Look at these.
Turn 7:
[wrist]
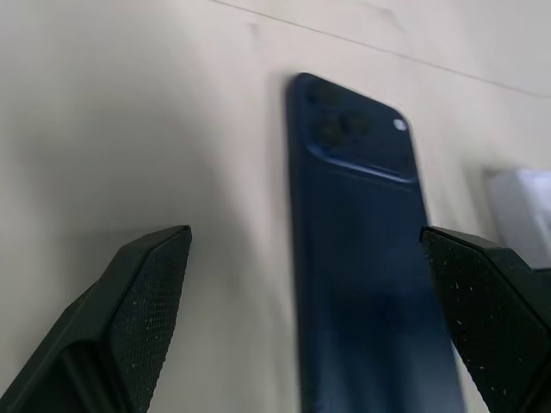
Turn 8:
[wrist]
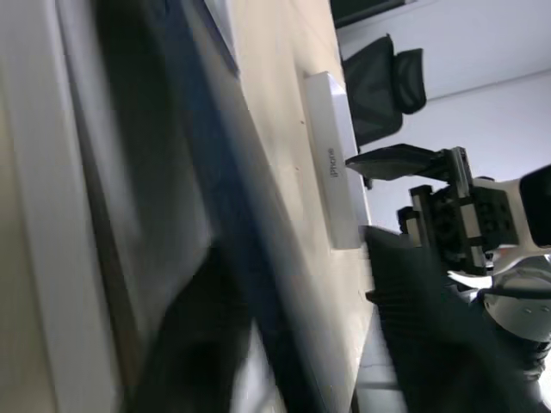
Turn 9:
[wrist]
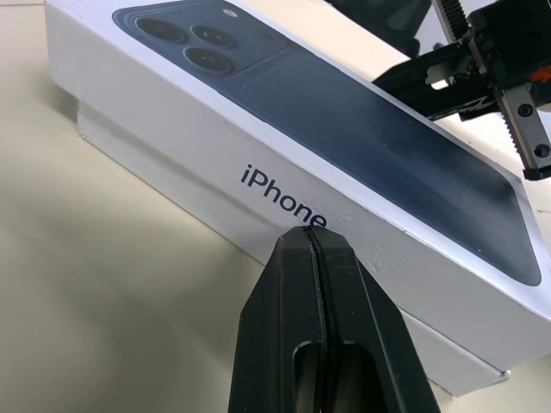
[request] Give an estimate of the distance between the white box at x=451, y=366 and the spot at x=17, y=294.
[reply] ~130 mm
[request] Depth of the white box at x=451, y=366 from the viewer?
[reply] The camera is 109 mm from the white box at x=451, y=366.
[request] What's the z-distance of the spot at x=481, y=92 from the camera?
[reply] Roughly 158 mm.
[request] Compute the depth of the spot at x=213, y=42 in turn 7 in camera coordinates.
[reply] It's roughly 140 mm from the lens.
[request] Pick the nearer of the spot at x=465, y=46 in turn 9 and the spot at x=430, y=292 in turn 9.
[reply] the spot at x=430, y=292 in turn 9
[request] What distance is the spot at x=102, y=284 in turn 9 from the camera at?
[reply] Somewhere near 98 mm.
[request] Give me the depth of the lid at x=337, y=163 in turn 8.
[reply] It's 337 mm away.
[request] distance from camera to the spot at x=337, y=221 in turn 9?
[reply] It's 97 mm away.
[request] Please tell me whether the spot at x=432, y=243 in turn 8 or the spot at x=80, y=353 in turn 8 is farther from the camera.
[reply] The spot at x=432, y=243 in turn 8, I'd say.
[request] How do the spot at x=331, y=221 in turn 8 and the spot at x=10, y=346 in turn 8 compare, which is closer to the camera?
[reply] The spot at x=10, y=346 in turn 8 is closer to the camera.
